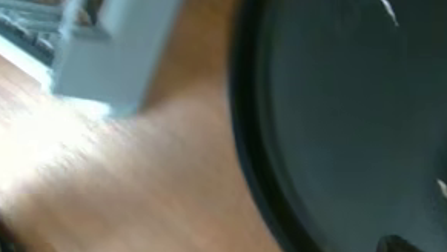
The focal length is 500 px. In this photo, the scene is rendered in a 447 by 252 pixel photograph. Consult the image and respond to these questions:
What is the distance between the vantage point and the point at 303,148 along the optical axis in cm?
36.1

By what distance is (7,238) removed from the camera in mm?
531

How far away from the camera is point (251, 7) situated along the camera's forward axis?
1.184ft

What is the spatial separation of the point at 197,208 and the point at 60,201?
0.520ft

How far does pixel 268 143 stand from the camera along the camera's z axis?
0.374 meters

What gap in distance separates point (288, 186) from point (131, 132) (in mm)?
151

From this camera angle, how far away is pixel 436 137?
319mm

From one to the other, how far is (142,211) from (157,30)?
6.22 inches

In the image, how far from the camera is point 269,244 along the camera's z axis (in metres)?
0.381

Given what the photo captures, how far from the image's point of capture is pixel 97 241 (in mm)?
466

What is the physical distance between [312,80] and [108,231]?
23.5 cm

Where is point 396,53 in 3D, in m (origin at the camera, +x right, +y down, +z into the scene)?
(0.111, -0.047, 0.326)

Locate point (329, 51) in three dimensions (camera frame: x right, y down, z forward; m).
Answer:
(0.072, -0.052, 0.347)

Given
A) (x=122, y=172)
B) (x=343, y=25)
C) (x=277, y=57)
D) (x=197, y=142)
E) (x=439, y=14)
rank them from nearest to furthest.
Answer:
(x=439, y=14) → (x=343, y=25) → (x=277, y=57) → (x=197, y=142) → (x=122, y=172)

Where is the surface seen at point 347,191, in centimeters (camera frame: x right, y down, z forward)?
(8.3, 4.3, 34.8)

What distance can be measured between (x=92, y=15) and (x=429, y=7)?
225mm

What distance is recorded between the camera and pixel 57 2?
457 mm

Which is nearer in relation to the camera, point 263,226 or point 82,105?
point 263,226

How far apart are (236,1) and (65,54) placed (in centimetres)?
12.8

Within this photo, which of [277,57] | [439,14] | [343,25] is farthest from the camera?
[277,57]

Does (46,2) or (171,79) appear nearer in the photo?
(171,79)

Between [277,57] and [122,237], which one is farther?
[122,237]

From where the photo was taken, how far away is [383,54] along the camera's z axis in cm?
33.0
